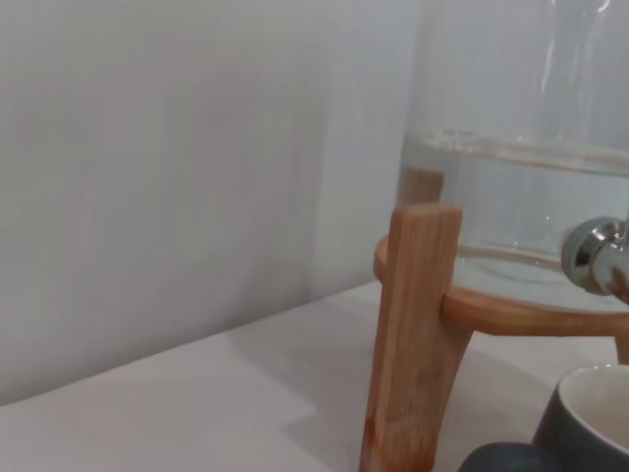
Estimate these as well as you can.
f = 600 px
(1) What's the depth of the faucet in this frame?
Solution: Approx. 25.2 centimetres.
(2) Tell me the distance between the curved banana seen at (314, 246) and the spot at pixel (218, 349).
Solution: I don't see a curved banana.
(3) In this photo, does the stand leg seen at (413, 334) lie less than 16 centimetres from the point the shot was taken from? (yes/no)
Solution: No.
